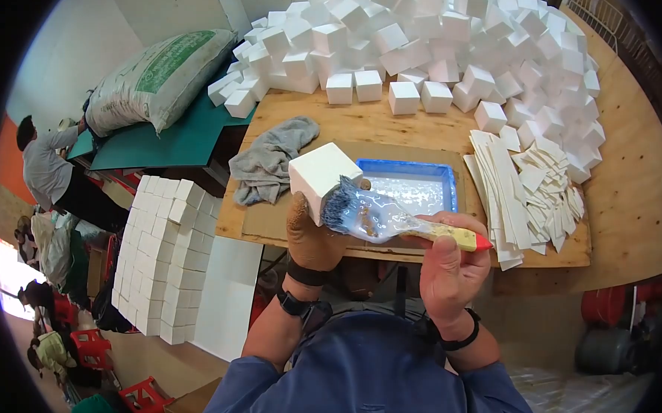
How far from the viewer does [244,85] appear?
61.0 cm

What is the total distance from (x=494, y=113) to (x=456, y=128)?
0.402 feet

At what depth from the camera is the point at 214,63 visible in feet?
2.309

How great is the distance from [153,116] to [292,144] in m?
0.494

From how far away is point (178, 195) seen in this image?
63.5 cm

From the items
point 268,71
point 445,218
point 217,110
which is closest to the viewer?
point 445,218

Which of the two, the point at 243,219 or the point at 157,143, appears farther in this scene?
the point at 157,143

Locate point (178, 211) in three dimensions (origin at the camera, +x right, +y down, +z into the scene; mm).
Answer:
(-483, 14, 614)

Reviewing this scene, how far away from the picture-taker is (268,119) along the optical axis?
2.021 feet

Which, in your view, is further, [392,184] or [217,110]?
[217,110]

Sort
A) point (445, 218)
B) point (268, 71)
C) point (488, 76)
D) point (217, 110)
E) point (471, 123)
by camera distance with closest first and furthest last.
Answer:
point (445, 218) < point (488, 76) < point (471, 123) < point (268, 71) < point (217, 110)

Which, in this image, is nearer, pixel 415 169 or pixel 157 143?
pixel 415 169

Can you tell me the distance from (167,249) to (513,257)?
3.180ft

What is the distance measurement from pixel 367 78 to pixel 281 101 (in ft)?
0.871

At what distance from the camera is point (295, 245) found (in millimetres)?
327

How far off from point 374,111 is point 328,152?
0.363 m

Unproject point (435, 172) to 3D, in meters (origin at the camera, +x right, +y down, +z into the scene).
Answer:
(0.218, -0.073, 0.443)

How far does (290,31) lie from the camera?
1.720 ft

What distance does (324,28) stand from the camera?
1.489 feet

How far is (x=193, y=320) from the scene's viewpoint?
0.667 metres

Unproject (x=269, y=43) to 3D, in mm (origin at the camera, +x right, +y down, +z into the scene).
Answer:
(-176, -449, 501)

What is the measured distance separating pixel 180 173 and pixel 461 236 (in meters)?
1.116

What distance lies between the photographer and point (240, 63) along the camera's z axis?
654 mm
